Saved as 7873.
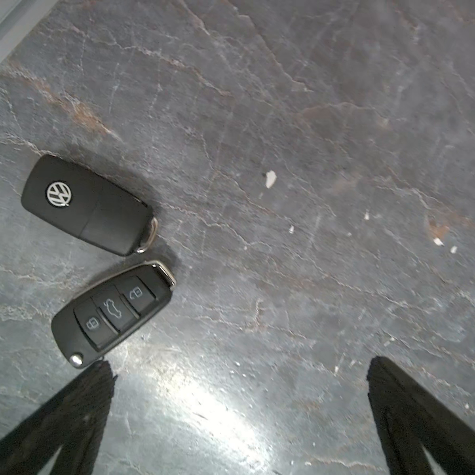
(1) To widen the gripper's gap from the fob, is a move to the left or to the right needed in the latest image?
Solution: Right
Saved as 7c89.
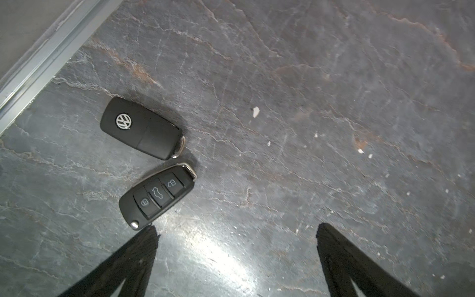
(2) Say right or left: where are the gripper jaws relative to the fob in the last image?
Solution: Right
